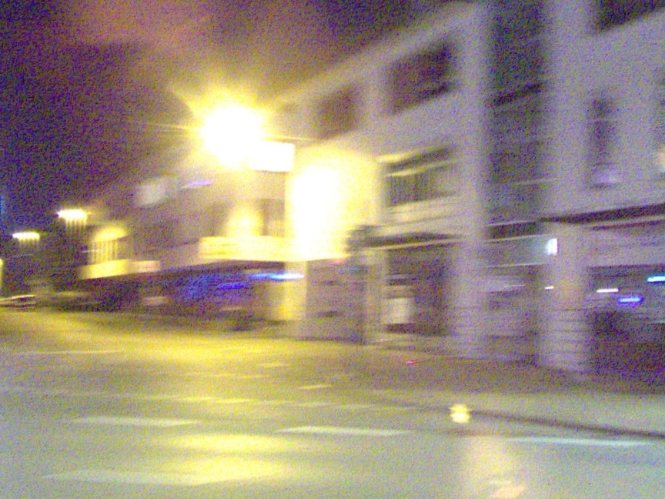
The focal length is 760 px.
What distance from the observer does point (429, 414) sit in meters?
11.5

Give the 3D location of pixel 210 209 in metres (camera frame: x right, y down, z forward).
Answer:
(-6.59, -2.08, 42.25)

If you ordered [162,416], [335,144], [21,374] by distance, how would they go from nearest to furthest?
[162,416] < [21,374] < [335,144]

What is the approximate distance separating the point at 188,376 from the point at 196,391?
2.66 metres

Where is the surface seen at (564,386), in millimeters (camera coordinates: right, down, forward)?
(4575, 2599, 14746)

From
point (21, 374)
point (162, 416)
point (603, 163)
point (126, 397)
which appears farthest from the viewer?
point (603, 163)

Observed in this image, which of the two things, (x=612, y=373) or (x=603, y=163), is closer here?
(x=612, y=373)

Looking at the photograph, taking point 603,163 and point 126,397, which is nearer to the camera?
point 126,397

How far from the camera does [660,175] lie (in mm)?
16162

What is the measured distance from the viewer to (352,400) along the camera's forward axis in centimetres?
1300

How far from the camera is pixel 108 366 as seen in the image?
1865 cm

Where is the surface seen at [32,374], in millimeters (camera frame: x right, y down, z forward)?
(-6439, 2604, 16610)

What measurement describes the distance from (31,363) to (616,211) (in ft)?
46.8

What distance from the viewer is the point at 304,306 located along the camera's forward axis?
32.0 meters

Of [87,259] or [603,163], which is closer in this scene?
[603,163]

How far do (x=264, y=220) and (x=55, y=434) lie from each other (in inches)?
1186

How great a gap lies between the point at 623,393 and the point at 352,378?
5.46 m

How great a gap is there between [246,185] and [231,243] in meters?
2.89

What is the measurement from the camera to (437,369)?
59.2 feet

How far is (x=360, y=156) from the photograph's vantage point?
27801 mm

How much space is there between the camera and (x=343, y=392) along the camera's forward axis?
1412 centimetres

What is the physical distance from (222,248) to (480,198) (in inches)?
770

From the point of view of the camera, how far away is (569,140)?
18650 mm
